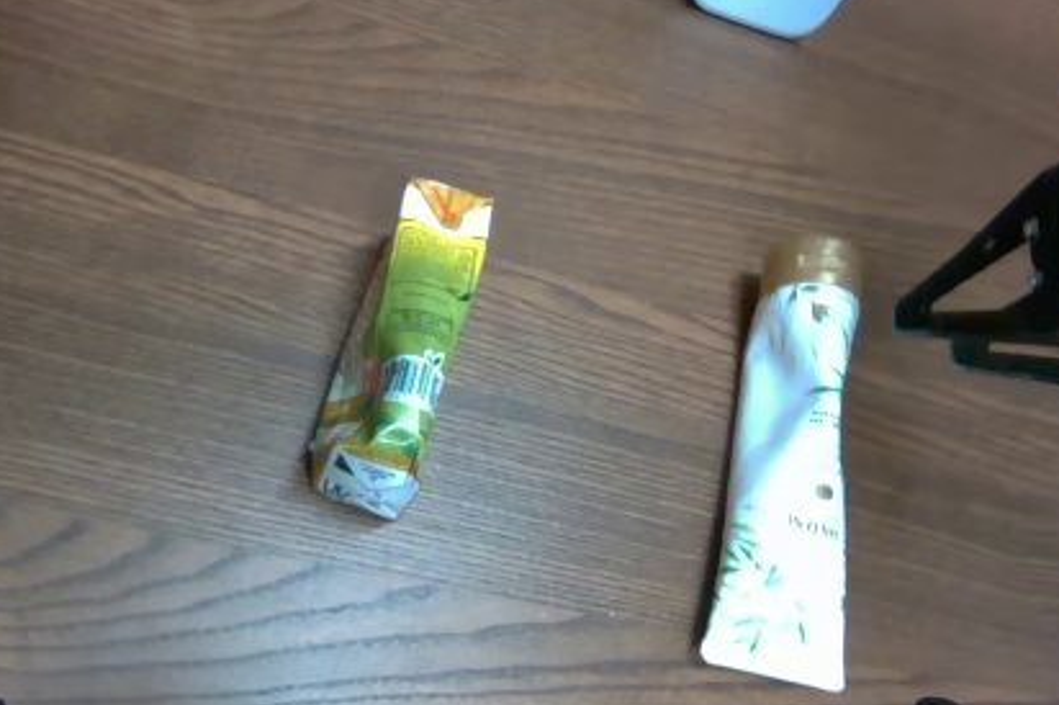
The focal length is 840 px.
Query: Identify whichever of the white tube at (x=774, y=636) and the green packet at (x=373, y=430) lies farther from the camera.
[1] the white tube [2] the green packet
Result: [1]
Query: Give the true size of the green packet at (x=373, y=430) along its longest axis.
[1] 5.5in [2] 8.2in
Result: [1]
